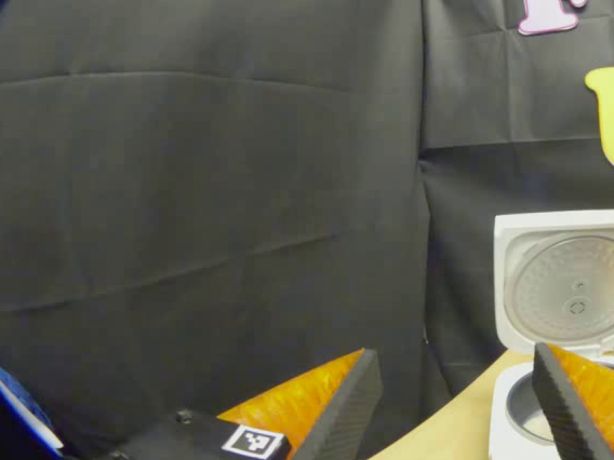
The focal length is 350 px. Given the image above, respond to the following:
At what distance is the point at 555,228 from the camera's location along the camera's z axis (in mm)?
346

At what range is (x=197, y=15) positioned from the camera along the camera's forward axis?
59.4 centimetres

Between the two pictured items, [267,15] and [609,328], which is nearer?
[609,328]

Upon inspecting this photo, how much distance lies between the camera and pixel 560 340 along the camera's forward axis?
1.337 ft

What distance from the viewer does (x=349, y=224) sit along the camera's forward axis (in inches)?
35.01

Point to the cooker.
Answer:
[522,446]

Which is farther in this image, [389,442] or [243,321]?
[389,442]

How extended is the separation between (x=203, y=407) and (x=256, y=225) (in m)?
0.481

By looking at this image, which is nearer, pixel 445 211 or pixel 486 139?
pixel 486 139

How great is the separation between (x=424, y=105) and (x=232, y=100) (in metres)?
0.666

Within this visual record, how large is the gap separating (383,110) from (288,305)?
2.151 feet

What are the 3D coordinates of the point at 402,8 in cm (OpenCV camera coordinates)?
(24.5, -87.2, 94.2)

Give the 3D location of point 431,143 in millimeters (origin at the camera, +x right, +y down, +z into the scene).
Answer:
(388, -319, 1017)

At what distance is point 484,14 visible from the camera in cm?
81.3

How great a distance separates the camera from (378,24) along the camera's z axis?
34.93 inches

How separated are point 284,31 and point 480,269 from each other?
94.9cm

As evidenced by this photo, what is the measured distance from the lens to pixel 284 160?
2.538 ft

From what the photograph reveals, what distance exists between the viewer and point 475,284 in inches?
38.63
